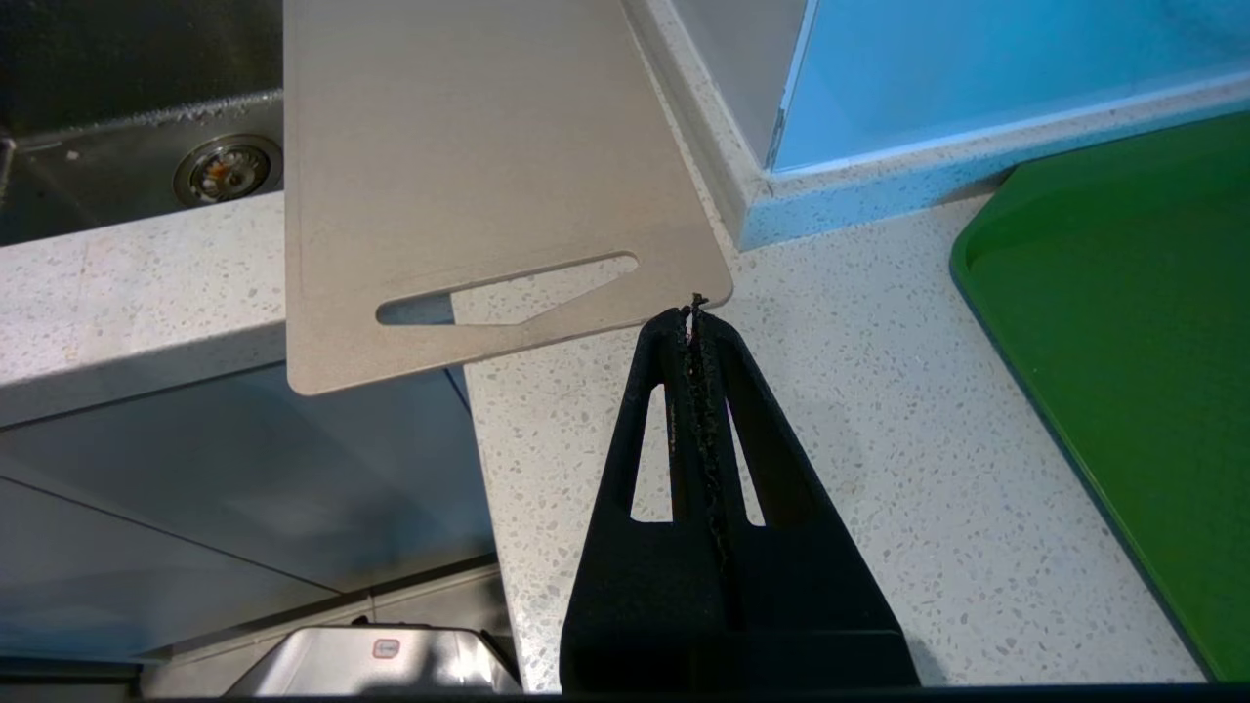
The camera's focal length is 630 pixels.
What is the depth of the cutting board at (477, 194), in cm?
42.4
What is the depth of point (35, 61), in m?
0.70
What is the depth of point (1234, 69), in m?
0.39
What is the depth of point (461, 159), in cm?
43.2
